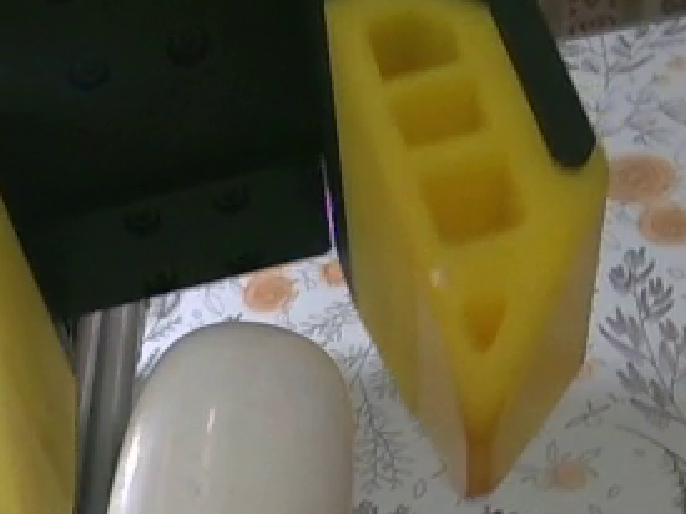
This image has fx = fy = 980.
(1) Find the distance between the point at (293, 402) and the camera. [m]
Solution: About 0.078 m
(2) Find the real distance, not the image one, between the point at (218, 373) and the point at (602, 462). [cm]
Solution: About 36.8 cm
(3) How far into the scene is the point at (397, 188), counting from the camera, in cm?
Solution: About 11.8 cm
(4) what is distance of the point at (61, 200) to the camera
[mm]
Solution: About 154 mm
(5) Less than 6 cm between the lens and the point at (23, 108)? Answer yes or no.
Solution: No
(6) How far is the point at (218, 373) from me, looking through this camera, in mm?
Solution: About 78 mm
